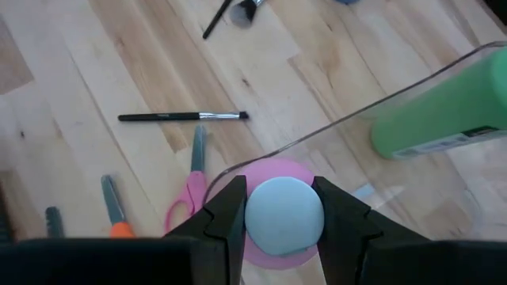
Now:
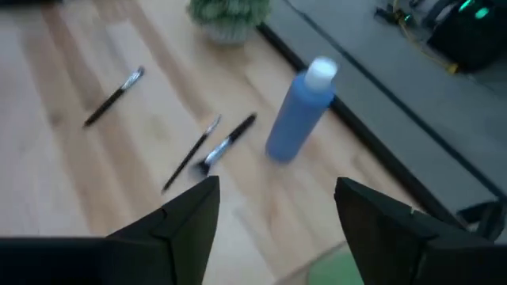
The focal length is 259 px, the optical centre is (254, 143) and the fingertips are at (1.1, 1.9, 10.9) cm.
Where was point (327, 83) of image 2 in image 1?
out of view
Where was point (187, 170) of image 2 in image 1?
[229, 12]
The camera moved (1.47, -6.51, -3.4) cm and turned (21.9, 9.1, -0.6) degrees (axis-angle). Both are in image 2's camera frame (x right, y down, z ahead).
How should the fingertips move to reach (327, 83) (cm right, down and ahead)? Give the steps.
In image 1: out of view, so can't triangulate
Depth ≈ 26.8 cm
Right of the camera = (x - centre x) * depth / focal length = (327 - 254) * 26.8 / 259 = 7.6 cm
Down from the camera = (y - centre y) * depth / focal length = (83 - 143) * 26.8 / 259 = -6.2 cm
From the fingertips = (right, down, depth) - fingertips = (7.6, -6.2, 26.8) - (1.1, 1.9, 10.9) = (6.5, -8.1, 15.9) cm
Is that point where the fingertips would close? no
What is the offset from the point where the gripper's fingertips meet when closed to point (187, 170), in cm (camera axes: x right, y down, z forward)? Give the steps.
In image 1: (229, 12)
Lens distortion: small
With the camera's turn undone = (229, 12) rotated by (-21.9, -9.1, 0.6) degrees = (192, 119)
Disparity in y = 119 - 170 = -51 px
Pixels from centre = 119 - 143 = -24 px
Depth = (focal length * move down - pixels from centre * move ahead) / disparity = (259 * (-6.51) - (-24) * (-3.4)) / (-51) = (-1686.09 - 81.6) / (-51) = -1767.69 / (-51) = 34.7 cm
Right of the camera = (x - centre x) * depth / focal length = (187 - 254) * 34.7 / 259 = -9.0 cm
Down from the camera = (y - centre y) * depth / focal length = (170 - 143) * 34.7 / 259 = 3.6 cm
From the fingertips = (right, down, depth) - fingertips = (-9.0, 3.6, 34.7) - (1.1, 1.9, 10.9) = (-10.1, 1.7, 23.8) cm
Is that point where the fingertips would close? no
